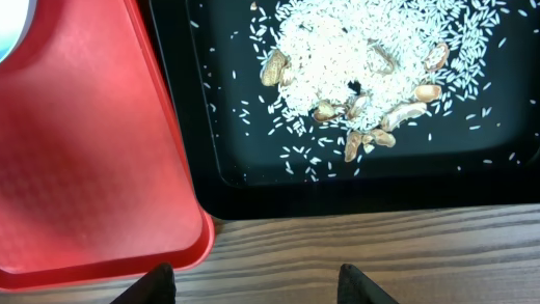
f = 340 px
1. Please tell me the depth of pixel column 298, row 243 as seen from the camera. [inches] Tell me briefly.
Relative to the camera, pixel column 298, row 243 sits at a depth of 12 inches.
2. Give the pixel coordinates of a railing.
I don't see the railing anywhere in the frame.
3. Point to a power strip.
I don't see any power strip in this image.
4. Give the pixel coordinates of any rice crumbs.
column 362, row 54
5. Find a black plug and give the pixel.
The camera can't see the black plug from here.
